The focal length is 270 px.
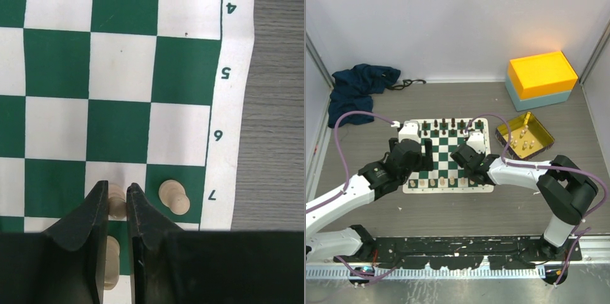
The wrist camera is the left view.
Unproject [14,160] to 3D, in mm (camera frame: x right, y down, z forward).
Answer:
(-83, 5, 157)

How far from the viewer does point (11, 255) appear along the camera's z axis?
0.101 feet

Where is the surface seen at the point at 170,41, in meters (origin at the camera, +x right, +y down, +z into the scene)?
(0.010, -0.063, 0.160)

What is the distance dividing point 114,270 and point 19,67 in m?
0.127

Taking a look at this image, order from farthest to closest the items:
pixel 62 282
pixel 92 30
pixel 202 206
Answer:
pixel 202 206, pixel 92 30, pixel 62 282

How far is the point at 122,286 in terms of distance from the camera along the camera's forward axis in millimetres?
176

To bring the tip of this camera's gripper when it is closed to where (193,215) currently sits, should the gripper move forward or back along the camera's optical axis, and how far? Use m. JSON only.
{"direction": "forward", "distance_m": 0.029}

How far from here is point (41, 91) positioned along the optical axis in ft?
0.504

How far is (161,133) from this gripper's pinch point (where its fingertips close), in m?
0.044

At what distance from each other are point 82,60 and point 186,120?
0.070 m

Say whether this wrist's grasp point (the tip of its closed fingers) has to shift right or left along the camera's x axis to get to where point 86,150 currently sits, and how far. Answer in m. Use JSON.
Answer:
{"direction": "left", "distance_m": 0.020}

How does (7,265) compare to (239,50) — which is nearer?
(7,265)

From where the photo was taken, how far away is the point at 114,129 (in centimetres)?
16.3

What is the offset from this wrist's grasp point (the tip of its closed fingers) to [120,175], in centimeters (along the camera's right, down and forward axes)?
(0.0, -0.5, 1.9)

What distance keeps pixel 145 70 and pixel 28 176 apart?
0.094m

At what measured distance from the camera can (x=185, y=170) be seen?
0.565ft

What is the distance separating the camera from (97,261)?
8.3 centimetres

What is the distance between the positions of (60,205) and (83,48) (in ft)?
0.310

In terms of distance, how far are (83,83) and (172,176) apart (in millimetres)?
78

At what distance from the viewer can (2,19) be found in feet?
0.477

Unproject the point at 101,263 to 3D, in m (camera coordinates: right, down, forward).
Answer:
(-0.018, 0.040, 0.097)

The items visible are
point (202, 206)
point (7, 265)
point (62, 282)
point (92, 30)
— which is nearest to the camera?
point (7, 265)

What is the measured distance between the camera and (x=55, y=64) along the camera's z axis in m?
0.153

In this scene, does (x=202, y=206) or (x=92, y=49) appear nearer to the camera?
(x=92, y=49)

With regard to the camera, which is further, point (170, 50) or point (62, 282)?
point (170, 50)

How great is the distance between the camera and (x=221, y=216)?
0.589ft
